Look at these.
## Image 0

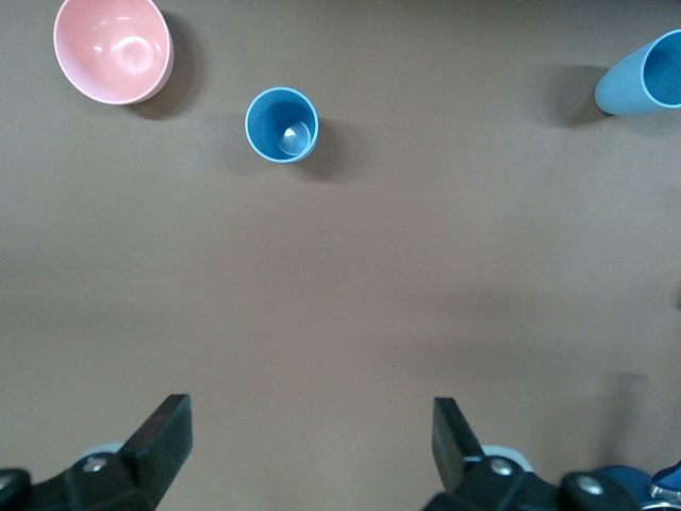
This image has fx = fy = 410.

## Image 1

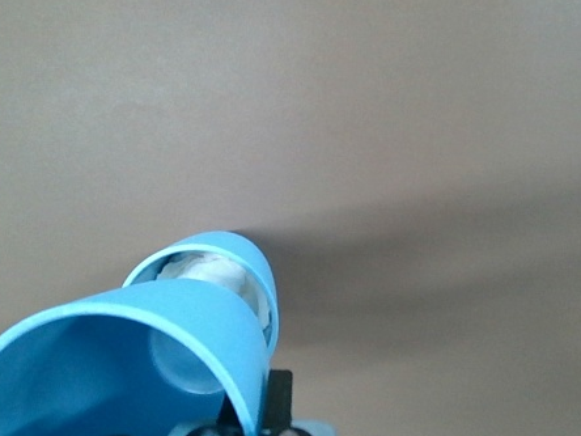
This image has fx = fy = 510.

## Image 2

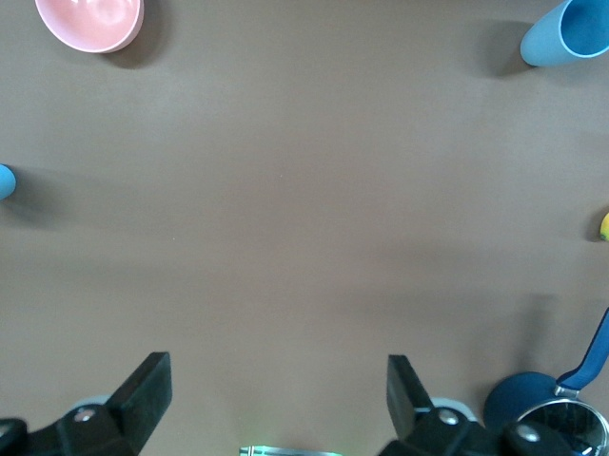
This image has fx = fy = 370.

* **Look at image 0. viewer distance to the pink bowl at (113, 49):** 518 mm
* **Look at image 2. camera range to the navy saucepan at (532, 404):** 592 mm
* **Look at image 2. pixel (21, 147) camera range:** 570 mm
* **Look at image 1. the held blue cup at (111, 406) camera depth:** 188 mm
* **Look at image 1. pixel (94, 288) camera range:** 350 mm
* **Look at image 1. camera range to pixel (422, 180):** 338 mm
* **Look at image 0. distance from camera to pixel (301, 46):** 530 mm
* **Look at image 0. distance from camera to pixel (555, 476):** 631 mm
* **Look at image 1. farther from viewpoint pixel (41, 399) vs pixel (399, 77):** pixel (399, 77)
